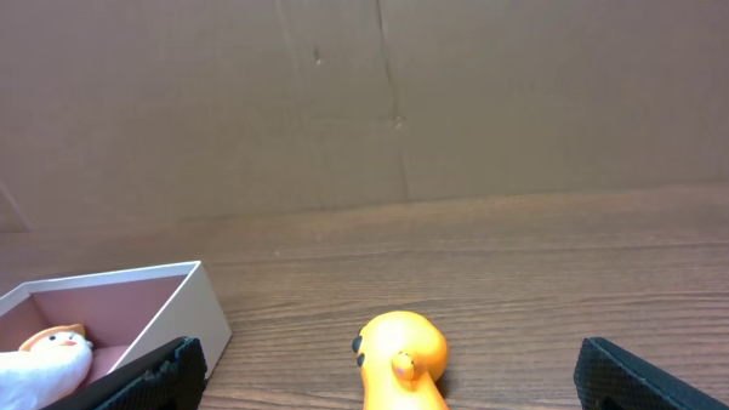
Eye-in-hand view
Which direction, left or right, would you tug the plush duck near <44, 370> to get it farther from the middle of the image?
Left
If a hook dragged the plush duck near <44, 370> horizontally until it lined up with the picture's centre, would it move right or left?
Right
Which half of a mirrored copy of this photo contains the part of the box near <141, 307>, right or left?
Right
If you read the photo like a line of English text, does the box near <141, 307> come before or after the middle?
Before
